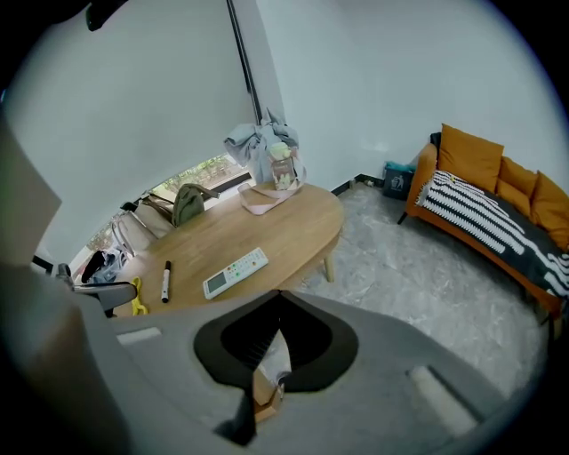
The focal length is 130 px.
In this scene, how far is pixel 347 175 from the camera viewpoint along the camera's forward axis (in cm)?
123.2

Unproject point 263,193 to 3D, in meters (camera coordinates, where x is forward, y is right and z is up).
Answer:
(0.546, -0.073, 0.128)

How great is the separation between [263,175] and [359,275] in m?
0.720

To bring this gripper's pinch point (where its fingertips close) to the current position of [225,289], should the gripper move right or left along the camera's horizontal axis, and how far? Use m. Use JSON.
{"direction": "left", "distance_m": 0.105}

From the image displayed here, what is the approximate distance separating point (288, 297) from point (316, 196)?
0.412 meters

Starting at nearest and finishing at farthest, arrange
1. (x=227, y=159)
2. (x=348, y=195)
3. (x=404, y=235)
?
(x=404, y=235) → (x=227, y=159) → (x=348, y=195)

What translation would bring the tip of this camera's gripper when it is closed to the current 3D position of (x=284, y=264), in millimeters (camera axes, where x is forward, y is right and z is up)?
(172, 15, -33)

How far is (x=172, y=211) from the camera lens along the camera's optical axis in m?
0.520

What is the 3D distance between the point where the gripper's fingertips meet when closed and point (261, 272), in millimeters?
179

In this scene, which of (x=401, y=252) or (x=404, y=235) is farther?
(x=404, y=235)

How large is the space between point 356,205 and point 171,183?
1.444 meters

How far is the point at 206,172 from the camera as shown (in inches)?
34.96

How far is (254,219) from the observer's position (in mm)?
430

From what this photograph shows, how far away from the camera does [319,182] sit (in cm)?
103.9

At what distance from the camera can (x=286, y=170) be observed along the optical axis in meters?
0.465

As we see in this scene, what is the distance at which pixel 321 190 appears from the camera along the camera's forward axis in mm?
484

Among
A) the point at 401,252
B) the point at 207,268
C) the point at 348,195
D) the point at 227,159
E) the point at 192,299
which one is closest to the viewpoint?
the point at 192,299

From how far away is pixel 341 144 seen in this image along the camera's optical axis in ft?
3.227

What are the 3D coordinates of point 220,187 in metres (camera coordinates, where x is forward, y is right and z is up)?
(0.876, -0.428, 0.259)

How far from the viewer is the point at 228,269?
0.267m

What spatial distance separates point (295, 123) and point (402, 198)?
1158 mm

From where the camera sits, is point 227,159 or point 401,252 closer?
point 401,252

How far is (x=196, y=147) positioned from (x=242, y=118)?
1.152 feet

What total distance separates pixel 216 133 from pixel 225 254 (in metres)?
0.763

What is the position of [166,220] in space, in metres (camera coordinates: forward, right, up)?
(0.514, -0.532, 0.015)

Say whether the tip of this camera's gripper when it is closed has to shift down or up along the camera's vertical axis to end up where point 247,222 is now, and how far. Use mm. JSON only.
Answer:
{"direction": "up", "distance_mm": 58}

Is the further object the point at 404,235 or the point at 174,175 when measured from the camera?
the point at 404,235
